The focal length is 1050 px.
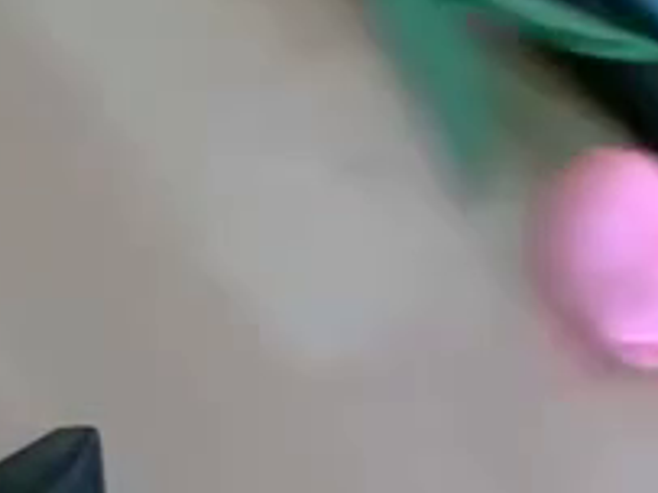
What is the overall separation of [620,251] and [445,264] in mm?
40

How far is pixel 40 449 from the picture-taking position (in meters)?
0.097

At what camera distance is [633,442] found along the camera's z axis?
22.3 centimetres

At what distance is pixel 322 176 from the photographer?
25.1 cm

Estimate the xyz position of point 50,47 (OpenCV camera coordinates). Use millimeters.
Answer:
(-70, -50, 265)

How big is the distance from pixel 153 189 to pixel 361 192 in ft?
0.159

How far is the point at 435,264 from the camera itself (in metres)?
0.241

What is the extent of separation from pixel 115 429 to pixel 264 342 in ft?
0.121

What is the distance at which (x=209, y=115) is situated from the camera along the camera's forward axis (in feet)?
0.846

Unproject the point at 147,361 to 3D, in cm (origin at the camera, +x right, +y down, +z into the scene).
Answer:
(-3.9, 2.5, 22.6)

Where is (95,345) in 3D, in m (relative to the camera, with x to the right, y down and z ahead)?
(-0.051, 0.022, 0.227)

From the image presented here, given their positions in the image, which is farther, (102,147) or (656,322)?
(102,147)

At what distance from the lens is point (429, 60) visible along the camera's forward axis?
0.263 meters

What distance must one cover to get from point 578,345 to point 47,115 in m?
0.136

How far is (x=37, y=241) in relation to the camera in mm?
239

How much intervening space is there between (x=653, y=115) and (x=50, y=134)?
0.143 metres

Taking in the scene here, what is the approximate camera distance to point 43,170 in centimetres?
24.8

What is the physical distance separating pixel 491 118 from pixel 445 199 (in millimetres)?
25

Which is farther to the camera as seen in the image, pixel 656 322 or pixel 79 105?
pixel 79 105

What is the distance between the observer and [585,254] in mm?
226
